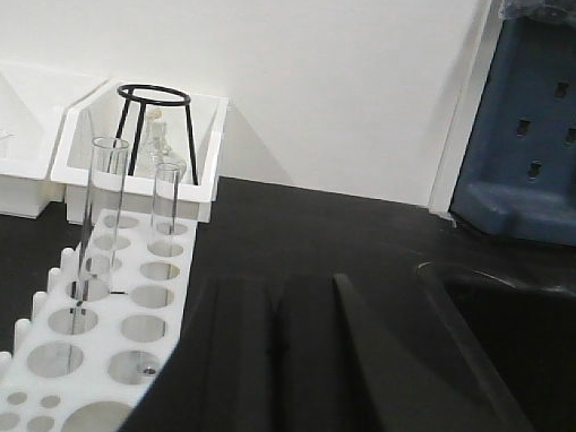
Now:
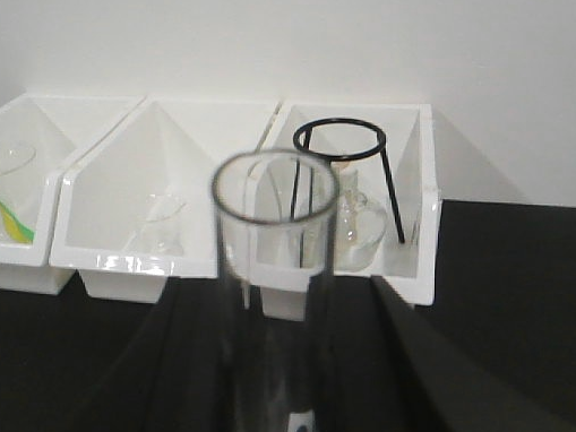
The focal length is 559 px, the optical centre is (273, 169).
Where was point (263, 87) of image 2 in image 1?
[94, 64]
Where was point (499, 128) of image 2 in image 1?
[276, 123]
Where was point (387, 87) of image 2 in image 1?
[197, 79]
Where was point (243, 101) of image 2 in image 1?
[75, 74]
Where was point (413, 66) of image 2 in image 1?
[218, 65]
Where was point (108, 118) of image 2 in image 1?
out of view
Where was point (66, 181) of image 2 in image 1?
out of view
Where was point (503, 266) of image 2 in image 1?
[268, 217]
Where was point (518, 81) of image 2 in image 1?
[291, 88]
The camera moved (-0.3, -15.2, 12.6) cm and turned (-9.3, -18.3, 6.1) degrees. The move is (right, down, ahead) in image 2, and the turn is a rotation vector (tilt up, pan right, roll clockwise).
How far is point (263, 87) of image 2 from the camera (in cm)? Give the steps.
Same point in image 1: (94, 64)
Lens distortion: small
With the camera's turn undone = (94, 64) rotated by (9.3, 18.3, -6.1) degrees = (260, -16)
Disparity in y = -16 − 87 = -103 px
Pixels from centre = -16 − 169 = -185 px
Depth = (focal length × move down − pixels from centre × move ahead) / disparity = (559 × (-15.2) − (-185) × 12.6) / (-103) = (-8496.8 − (-2331)) / (-103) = -6165.8 / (-103) = 59.9 cm
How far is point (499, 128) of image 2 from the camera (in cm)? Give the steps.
Same point in image 1: (276, 123)
Lens distortion: small
With the camera's turn undone = (276, 123) rotated by (9.3, 18.3, -6.1) degrees = (453, 14)
Disparity in y = 14 − 128 = -114 px
Pixels from centre = 14 − 169 = -155 px
Depth = (focal length × move down − pixels from centre × move ahead) / disparity = (559 × (-15.2) − (-155) × 12.6) / (-114) = (-8496.8 − (-1953)) / (-114) = -6543.8 / (-114) = 57.4 cm
